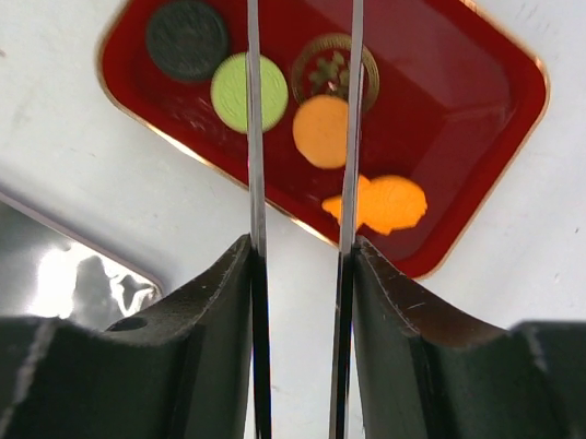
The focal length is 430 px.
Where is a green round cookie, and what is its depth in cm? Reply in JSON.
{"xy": [227, 93], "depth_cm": 24.7}
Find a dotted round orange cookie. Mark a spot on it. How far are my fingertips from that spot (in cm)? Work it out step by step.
Where the fingertips would meet: at (303, 243), depth ≈ 14.9 cm
Dotted round orange cookie: at (319, 126), depth ≈ 25.7 cm
Ahead = object depth − fingertip depth = 25.7 − 14.9 = 10.8 cm
Right of the fingertips ≈ 0.9 cm
Down from the fingertips ≈ -5.8 cm
Straight-line distance = √(ahead² + right² + down²) = √(10.8² + 0.9² + (-5.8)²) = 12.3 cm
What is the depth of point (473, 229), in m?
0.293
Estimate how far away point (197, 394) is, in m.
0.067
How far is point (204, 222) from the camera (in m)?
0.267
